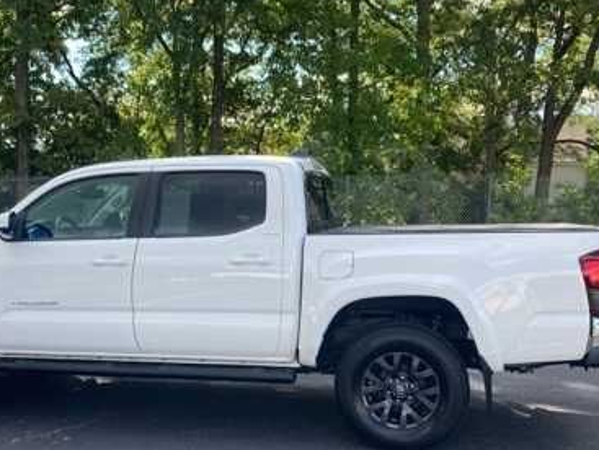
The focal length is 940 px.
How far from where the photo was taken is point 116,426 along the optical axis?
268 inches

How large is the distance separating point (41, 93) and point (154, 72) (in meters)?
3.38

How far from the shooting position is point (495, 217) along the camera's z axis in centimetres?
2105

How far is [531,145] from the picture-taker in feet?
81.3

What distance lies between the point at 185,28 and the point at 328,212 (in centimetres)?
1697

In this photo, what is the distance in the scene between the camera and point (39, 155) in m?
23.6

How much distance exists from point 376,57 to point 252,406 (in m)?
17.5

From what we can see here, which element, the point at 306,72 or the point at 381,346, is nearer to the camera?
the point at 381,346

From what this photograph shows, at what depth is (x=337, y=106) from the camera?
2420 centimetres

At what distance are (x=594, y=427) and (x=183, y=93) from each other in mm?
19162

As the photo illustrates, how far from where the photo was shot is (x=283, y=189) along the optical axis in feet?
21.3

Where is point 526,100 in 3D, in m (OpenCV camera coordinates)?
(5.48, -3.01, 23.44)

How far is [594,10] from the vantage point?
841 inches

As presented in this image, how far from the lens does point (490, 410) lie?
24.0 ft

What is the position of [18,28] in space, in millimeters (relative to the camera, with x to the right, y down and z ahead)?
(-6467, -4536, 21365)

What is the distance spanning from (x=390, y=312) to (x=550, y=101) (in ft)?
60.8

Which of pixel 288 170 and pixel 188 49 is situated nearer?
pixel 288 170

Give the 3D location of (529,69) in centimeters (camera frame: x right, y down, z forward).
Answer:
(537, -364, 2268)

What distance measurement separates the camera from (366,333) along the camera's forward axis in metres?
6.34

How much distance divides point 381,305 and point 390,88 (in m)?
19.1

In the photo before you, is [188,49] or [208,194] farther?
[188,49]
